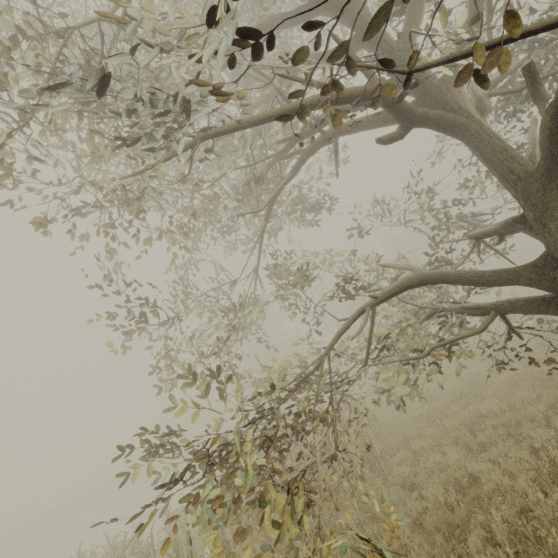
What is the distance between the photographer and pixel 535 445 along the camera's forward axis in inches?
233

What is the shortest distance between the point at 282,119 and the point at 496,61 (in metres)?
1.37

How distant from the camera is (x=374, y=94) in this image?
1.77 m

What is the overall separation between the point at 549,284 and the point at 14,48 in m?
7.29

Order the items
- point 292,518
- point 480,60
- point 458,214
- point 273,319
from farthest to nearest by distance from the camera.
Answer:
point 273,319 → point 458,214 → point 292,518 → point 480,60

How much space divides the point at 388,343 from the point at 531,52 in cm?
574

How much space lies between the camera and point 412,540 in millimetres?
4930

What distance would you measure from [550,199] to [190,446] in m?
5.82

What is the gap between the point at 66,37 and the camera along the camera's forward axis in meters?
3.01

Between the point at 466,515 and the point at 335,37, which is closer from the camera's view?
the point at 335,37

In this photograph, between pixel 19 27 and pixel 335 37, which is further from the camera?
pixel 19 27

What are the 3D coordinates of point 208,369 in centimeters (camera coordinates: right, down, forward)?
(-100, 128, 397)

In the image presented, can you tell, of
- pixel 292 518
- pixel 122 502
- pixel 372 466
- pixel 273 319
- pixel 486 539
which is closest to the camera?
pixel 292 518

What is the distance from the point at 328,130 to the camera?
197 inches

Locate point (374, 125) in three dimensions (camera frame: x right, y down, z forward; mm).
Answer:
(1581, -2534, 4621)

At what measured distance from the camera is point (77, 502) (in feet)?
95.2

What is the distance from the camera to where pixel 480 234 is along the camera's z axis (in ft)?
14.8

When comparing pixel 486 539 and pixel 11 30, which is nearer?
pixel 11 30

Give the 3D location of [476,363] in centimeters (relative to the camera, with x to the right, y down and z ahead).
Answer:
(938, 400, 1326)

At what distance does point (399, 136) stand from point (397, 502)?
7.65 meters

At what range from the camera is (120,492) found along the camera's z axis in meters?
31.0
